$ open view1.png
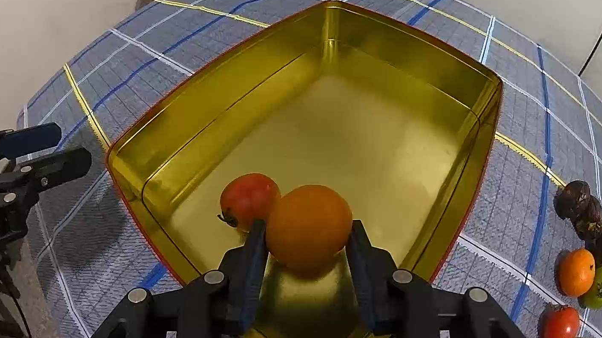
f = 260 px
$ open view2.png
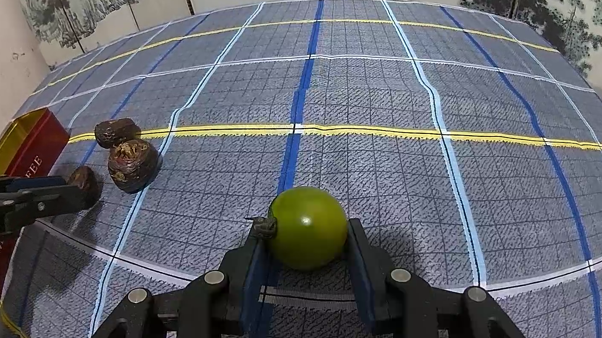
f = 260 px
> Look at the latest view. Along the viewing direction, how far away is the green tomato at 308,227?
9.8 cm
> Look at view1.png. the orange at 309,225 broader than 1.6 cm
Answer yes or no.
Yes
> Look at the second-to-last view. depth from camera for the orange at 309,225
9.9 cm
